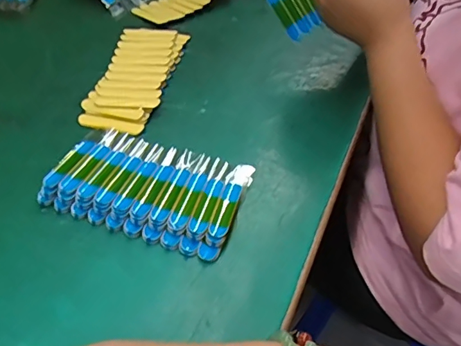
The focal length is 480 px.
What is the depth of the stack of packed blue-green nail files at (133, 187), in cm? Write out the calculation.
Endpoints: (58, 162), (233, 221)
Physical span ≈ 15.4 cm
Span in the image = √((233 − 58)² + (221 − 162)²) = 185 px
Distance from the camera = focal length × physical span ÷ span in the image = 480 × 15.4 ÷ 185 = 40.0 cm
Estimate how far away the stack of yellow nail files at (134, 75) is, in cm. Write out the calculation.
Endpoints: (163, 29), (105, 129)
Physical span ≈ 12.2 cm
Span in the image = √((163 − 105)² + (129 − 29)²) = 116 px
Distance from the camera = focal length × physical span ÷ span in the image = 480 × 12.2 ÷ 116 = 50.5 cm
